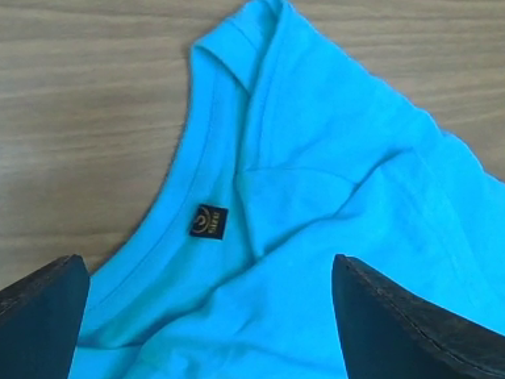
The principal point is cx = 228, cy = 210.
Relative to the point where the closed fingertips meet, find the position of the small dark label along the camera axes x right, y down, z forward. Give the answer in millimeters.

(-4, -11, 100)

